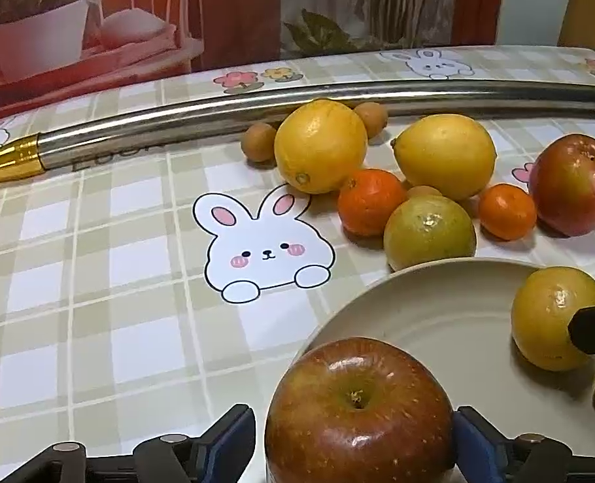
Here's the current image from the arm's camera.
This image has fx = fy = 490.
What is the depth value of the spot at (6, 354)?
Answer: roughly 21.9 centimetres
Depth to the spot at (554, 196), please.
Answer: roughly 26.1 centimetres
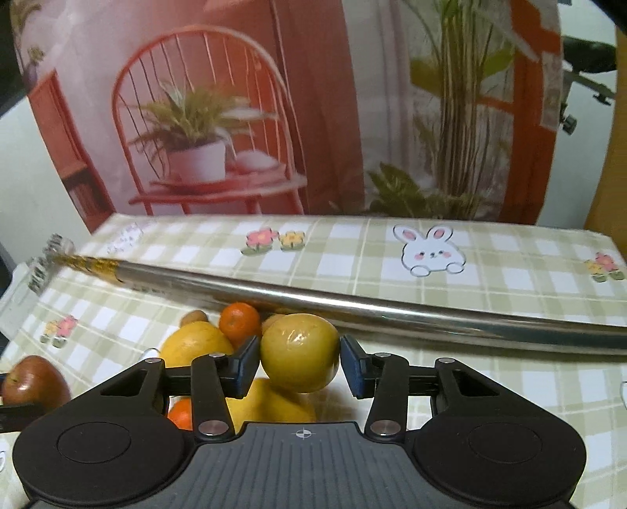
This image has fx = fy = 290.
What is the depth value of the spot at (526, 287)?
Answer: roughly 23.6 centimetres
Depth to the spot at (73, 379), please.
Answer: roughly 24.4 centimetres
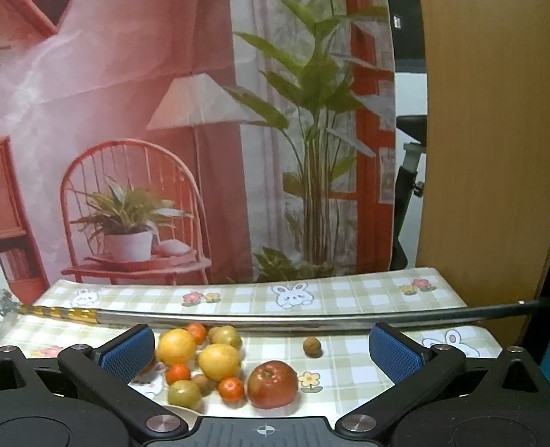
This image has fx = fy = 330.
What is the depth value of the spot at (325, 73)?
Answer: roughly 73.9 centimetres
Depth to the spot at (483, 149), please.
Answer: roughly 54.2 centimetres
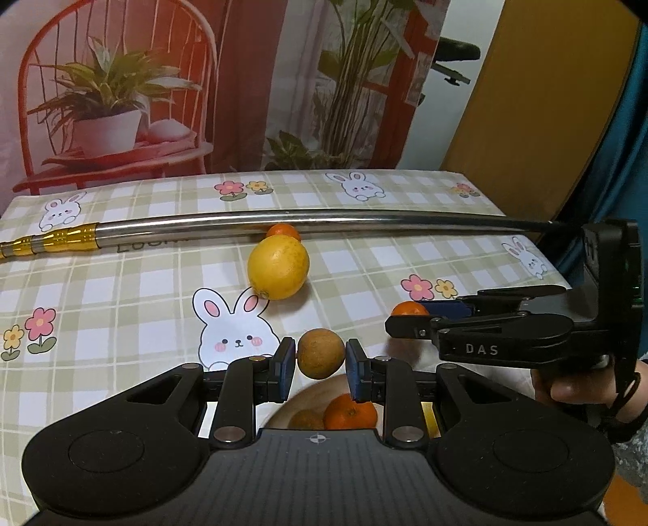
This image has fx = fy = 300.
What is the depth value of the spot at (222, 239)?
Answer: roughly 32.8 centimetres
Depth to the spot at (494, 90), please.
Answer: roughly 48.3 centimetres
